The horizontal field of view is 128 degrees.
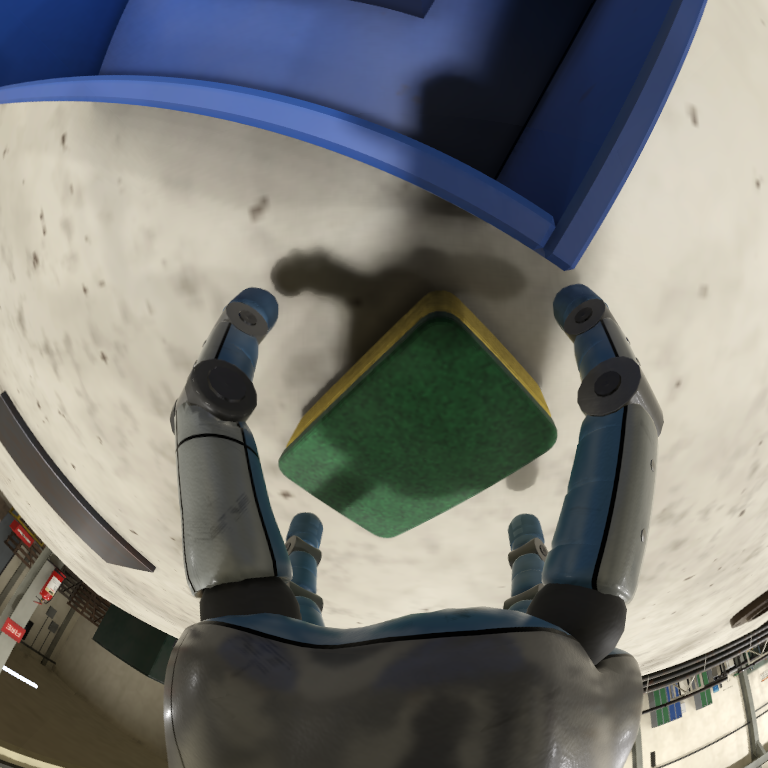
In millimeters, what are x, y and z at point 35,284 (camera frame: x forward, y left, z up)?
(143, 241, 69)

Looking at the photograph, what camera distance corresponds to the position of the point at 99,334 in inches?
6.10

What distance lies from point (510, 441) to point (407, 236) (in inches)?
3.08

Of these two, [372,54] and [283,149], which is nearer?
[372,54]

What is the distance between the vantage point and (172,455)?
0.197 meters

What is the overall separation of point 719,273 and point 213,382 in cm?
18.2

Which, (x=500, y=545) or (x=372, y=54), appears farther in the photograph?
(x=500, y=545)

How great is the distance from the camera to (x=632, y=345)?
0.116m

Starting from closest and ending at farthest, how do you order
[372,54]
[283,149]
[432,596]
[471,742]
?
[471,742]
[372,54]
[283,149]
[432,596]

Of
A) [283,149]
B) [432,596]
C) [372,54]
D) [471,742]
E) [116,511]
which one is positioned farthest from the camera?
[116,511]

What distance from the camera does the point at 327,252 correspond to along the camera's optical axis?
11.8 cm

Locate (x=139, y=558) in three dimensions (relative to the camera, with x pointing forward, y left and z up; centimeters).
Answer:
(33.0, 31.9, -22.8)

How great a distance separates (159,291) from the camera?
135mm

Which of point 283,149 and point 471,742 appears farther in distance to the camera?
point 283,149

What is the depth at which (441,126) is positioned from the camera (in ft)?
0.281

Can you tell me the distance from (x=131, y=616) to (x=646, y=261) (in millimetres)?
4917

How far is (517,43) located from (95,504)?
51.1 cm

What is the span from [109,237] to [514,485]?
0.243m

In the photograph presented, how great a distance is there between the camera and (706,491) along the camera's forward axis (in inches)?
5.90

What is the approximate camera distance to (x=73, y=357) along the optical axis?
6.68 inches

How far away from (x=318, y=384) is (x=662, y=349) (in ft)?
0.501

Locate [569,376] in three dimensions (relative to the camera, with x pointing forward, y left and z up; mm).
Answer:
(128, -77, 3)

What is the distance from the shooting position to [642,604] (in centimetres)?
23.8
